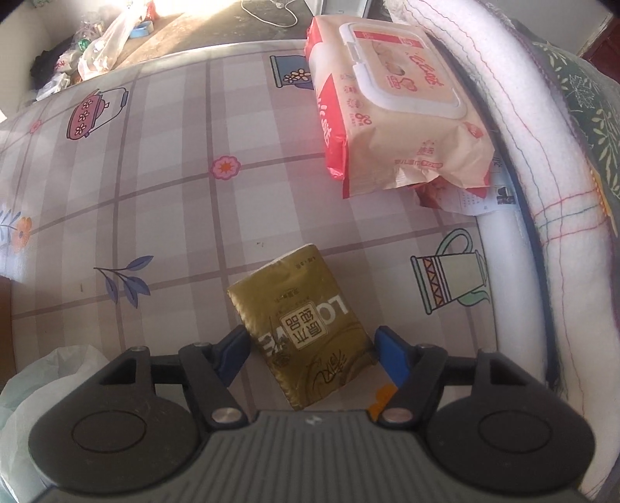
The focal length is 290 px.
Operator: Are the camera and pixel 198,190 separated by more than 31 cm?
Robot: No.
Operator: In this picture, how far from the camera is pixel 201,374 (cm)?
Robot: 8.0 cm.
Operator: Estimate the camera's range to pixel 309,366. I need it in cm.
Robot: 13.9 cm.
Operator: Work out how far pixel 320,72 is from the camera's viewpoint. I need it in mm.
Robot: 177 mm.
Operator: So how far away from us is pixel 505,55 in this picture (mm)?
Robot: 144 mm.
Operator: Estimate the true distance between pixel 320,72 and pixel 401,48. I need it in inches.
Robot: 2.9 in.
